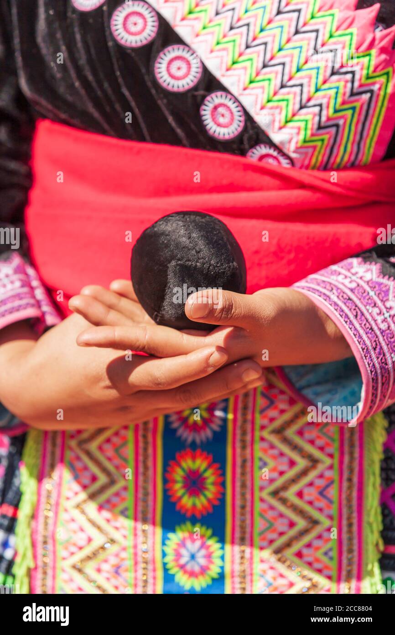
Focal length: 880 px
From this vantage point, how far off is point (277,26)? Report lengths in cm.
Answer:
51.6 cm
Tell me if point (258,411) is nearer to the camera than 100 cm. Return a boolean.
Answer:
true
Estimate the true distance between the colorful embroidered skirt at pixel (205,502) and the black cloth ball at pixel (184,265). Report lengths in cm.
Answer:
18.1 cm
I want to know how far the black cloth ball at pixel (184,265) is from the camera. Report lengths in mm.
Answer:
492 mm
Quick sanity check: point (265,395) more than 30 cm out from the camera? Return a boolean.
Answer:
true
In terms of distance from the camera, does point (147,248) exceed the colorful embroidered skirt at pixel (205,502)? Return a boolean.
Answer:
false
